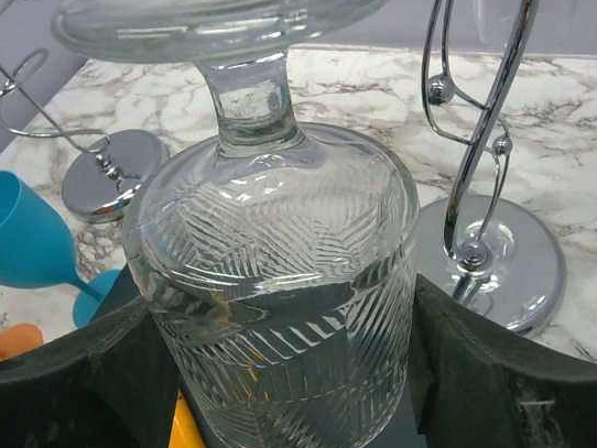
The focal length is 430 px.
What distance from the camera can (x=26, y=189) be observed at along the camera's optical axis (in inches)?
13.93

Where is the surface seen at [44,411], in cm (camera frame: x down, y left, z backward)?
(2.9, 3.9, -6.8)

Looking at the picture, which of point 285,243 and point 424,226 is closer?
point 285,243

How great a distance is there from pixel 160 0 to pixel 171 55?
12 mm

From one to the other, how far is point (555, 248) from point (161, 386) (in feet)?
1.120

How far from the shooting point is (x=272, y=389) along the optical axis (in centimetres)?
9.1

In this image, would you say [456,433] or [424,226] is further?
[424,226]

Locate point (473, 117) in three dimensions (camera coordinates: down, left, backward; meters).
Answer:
(-0.120, -0.196, -0.474)

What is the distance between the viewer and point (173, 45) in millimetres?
66

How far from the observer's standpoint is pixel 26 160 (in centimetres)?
67.3

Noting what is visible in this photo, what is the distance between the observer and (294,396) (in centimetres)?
9.3

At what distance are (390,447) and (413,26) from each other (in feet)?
1.646

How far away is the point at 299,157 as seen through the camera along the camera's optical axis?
0.085 metres

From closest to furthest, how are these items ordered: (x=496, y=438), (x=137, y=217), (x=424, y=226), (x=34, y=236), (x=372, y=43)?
(x=496, y=438) < (x=137, y=217) < (x=34, y=236) < (x=424, y=226) < (x=372, y=43)

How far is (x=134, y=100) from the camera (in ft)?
2.243

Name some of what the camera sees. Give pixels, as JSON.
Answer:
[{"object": "wine glass rack", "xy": [490, 126]}, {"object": "clear ribbed glass", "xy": [283, 302]}]

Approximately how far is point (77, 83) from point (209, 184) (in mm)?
809

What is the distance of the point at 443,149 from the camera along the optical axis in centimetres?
46.1
